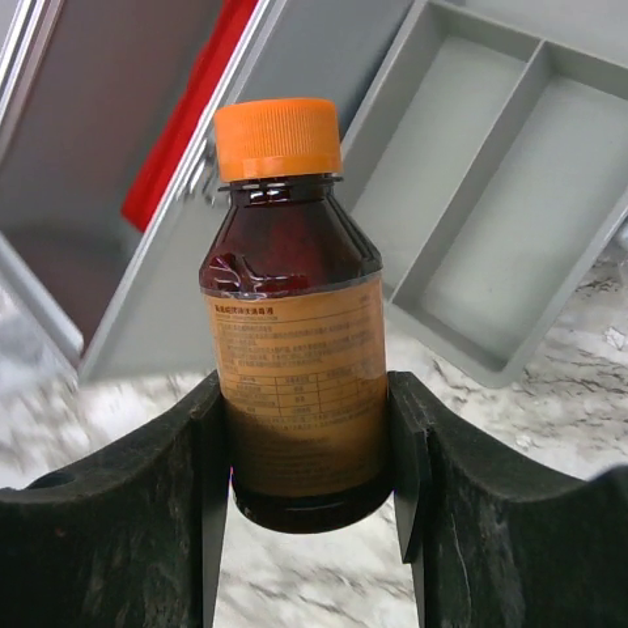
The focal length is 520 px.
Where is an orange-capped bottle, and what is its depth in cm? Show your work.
Position in the image: (298, 366)
Edge pixels: (280, 98), (305, 533)
Apparent span = √((305 - 280)² + (533 - 98)²) = 436 px
True span ≈ 9.5 cm
Distance from the camera = focal length · true span / apparent span = 520 · 9.5 / 436 = 11.3 cm
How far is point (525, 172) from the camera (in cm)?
26.4
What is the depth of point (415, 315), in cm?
27.0
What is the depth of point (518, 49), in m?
0.251
